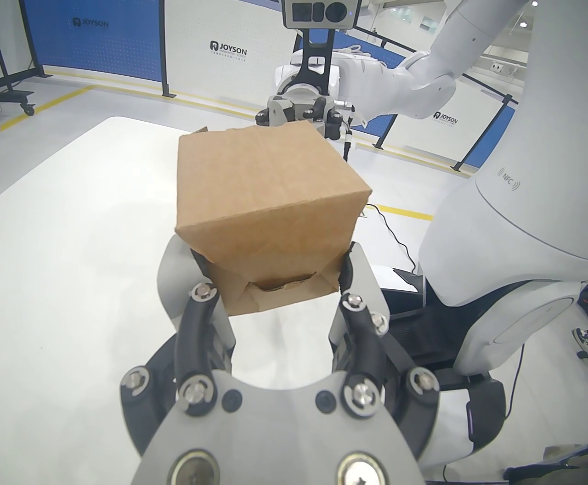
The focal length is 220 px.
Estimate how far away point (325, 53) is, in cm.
23.2
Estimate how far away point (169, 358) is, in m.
0.076
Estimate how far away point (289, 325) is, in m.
0.305
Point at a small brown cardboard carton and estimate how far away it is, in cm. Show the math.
Position in the image: (270, 204)
Opposite edges: (176, 226), (362, 209)
Size in pixels = sqrt((362 - 176)**2 + (226 - 209)**2) = 187 px
Physical size ~ 7.2 cm
Distance = focal length * physical size / size in pixels = 220 * 7.2 / 187 = 8.5 cm
